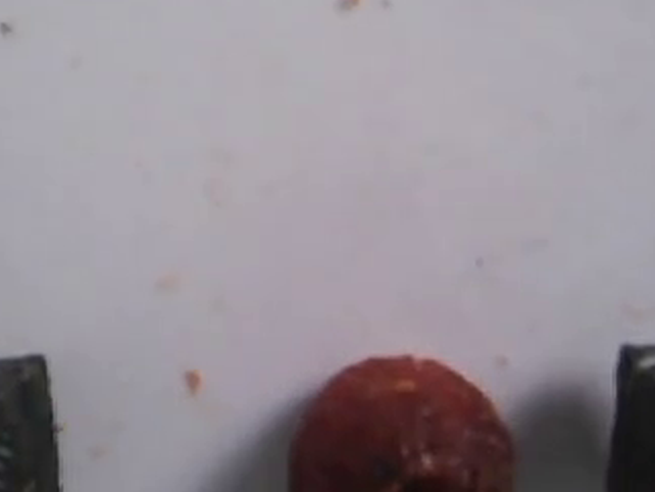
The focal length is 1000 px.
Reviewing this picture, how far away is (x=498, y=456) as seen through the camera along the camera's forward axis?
0.380ft

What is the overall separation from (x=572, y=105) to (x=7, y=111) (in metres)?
0.070

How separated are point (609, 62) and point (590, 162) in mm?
13

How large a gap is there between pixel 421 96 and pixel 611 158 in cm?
2.5

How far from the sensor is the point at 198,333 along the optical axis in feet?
0.422

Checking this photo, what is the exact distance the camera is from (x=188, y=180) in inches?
4.92

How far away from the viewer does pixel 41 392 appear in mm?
116

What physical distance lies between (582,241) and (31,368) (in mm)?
68

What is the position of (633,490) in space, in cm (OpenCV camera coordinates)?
(3.4, 2.7, 11.5)

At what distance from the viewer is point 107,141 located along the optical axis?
124mm

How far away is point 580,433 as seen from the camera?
0.133 m

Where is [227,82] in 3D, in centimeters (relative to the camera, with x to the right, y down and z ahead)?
(-1.2, -2.0, 12.3)

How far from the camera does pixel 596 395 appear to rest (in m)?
0.132

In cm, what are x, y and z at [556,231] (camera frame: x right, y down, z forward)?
(2.9, -0.2, 12.8)

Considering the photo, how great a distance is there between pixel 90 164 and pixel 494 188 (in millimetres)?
51

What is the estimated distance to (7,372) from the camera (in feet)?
0.363

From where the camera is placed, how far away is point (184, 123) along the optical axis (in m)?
0.124

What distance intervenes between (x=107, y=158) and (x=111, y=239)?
0.010 meters
